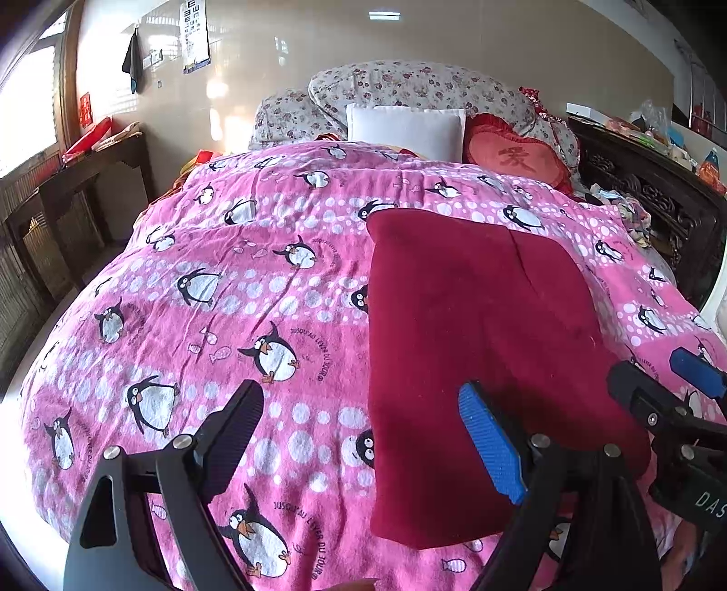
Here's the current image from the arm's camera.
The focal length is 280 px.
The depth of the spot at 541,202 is 427 millimeters.
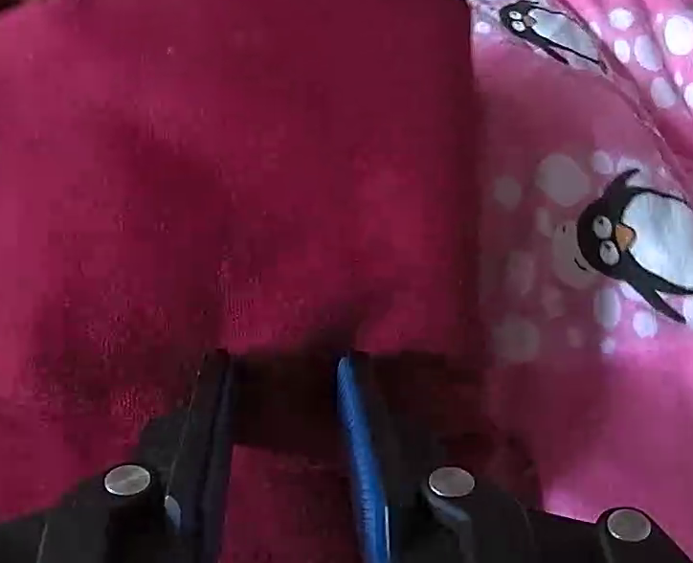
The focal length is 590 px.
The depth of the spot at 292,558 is 108 millimeters.
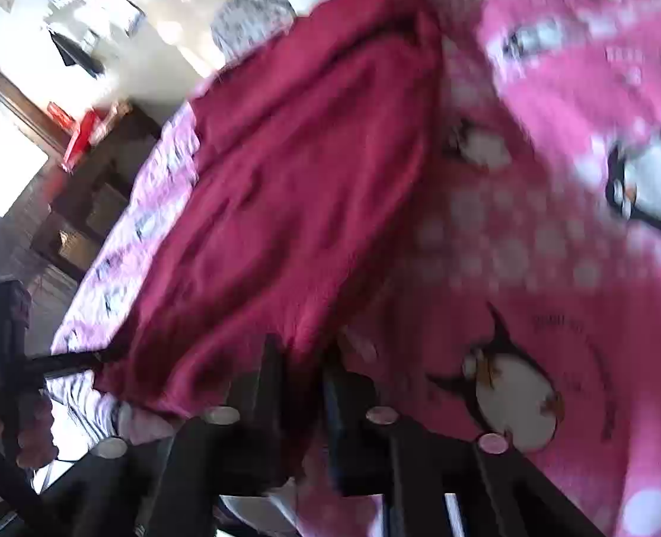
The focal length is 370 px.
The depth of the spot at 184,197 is 492 millimeters.
